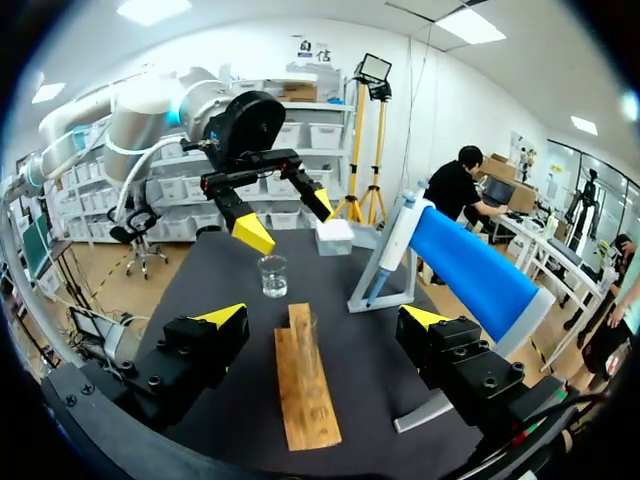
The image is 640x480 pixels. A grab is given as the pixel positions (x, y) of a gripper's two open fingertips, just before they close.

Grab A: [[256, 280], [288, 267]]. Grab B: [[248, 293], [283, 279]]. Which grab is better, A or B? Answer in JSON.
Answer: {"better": "A", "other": "finger_hits_object"}

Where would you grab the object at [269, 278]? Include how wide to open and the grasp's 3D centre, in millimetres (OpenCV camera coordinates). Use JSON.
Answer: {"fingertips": [[255, 276], [292, 273]], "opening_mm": 86, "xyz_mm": [-116, 95, 470]}

